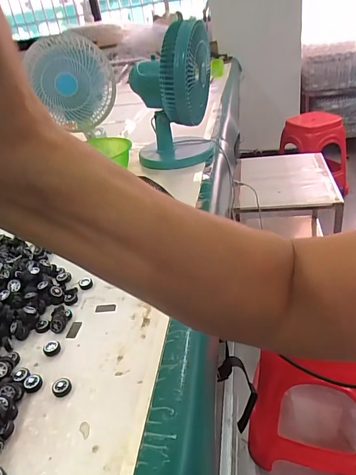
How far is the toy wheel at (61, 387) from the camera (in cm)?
40.7
